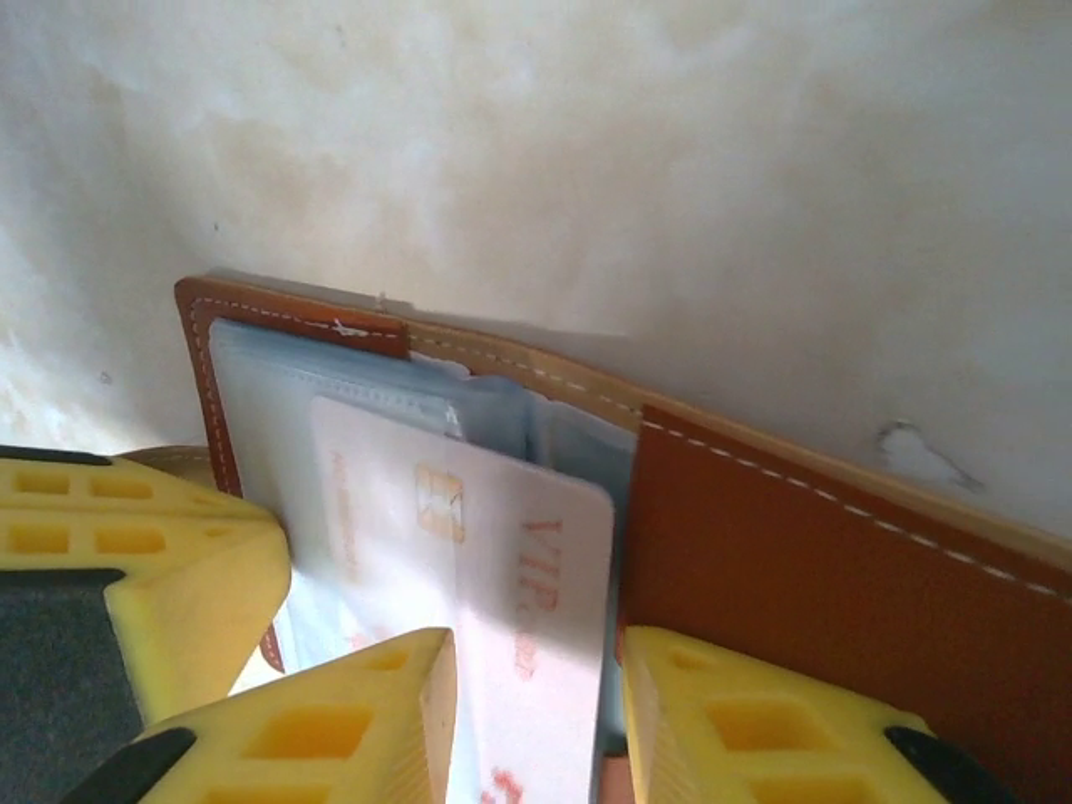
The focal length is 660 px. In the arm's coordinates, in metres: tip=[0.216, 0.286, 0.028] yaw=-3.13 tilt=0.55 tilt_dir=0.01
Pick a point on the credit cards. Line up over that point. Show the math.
Credit cards: at (505, 536)
Spot straight below the gripper: (551, 644)
Gap right in the picture: about -0.008 m
Gap up in the picture: about 0.016 m
Picture right, in the arm's axes = (cos(yaw), sin(yaw)) = (cos(-3.13), sin(-3.13)) = (-1.000, -0.012)
Picture up, in the arm's axes = (-sin(yaw), cos(yaw)) = (0.012, -1.000)
Move = gap right * picture right + gap up * picture up = -0.008 * (-1.000, -0.012) + 0.016 * (0.012, -1.000) = (0.008, -0.016) m
New position = tip + move = (0.216, 0.286) + (0.008, -0.016) = (0.224, 0.270) m
Distance to move = sqrt(0.008^2 + (-0.016)^2) = 0.018 m
Lined up to begin with (within 0.02 m)? 0.018 < 0.02, so yes
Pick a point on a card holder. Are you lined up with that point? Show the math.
Card holder: at (804, 555)
Spot straight below the gripper: (551, 644)
Gap right in the picture: about 0.030 m
Gap up in the picture: about 0.026 m
Picture right, in the arm's axes = (cos(yaw), sin(yaw)) = (cos(-3.13), sin(-3.13)) = (-1.000, -0.012)
Picture up, in the arm's axes = (-sin(yaw), cos(yaw)) = (0.012, -1.000)
Move = gap right * picture right + gap up * picture up = 0.030 * (-1.000, -0.012) + 0.026 * (0.012, -1.000) = (-0.030, -0.026) m
New position = tip + move = (0.216, 0.286) + (-0.030, -0.026) = (0.186, 0.260) m
Distance to move = sqrt((-0.030)^2 + (-0.026)^2) = 0.040 m
Lined up (within 0.02 m)? 0.040 >= 0.02, so no
